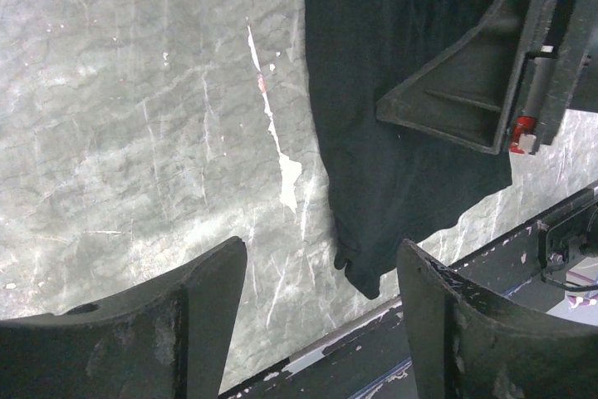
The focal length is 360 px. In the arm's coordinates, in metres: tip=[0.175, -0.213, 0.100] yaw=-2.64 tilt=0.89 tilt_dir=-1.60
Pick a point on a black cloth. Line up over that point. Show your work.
Black cloth: at (409, 179)
Going straight down, the gripper lands at: (248, 210)
Error right in the picture ≈ 0.124 m
Error up in the picture ≈ 0.016 m
Picture right, in the arm's axes = (cos(yaw), sin(yaw)) = (cos(-2.64), sin(-2.64)) = (-0.877, -0.481)
Picture up, in the arm's axes = (-sin(yaw), cos(yaw)) = (0.481, -0.877)
Move = error right * picture right + error up * picture up = 0.124 * (-0.877, -0.481) + 0.016 * (0.481, -0.877) = (-0.101, -0.074) m
Target = tip + move = (0.175, -0.213) + (-0.101, -0.074) = (0.074, -0.287) m
Distance to move = sqrt((-0.101)^2 + (-0.074)^2) = 0.125 m
Lined up before the move (within 0.02 m)? 0.125 >= 0.02, so no
